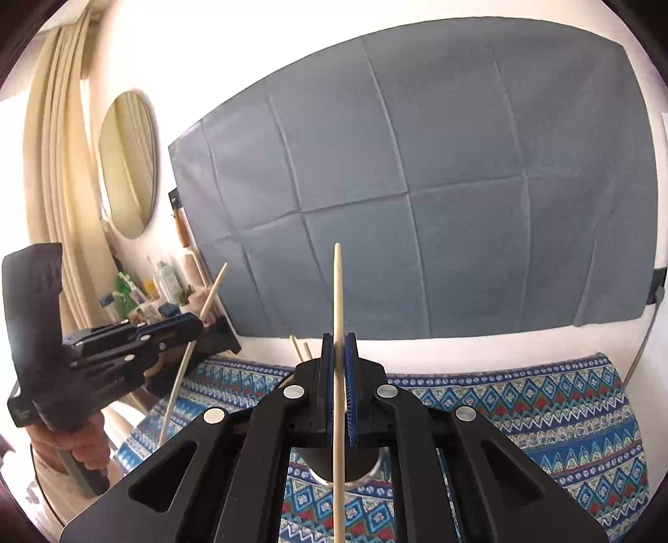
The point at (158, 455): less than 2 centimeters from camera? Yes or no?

No.

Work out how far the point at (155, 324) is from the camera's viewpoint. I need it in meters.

Around 0.160 meters.

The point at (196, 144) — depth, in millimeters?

Around 517 millimeters.

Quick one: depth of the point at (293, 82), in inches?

Around 14.9 inches.

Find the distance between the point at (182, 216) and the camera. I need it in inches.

Around 25.3 inches.

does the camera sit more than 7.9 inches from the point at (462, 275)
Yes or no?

Yes.

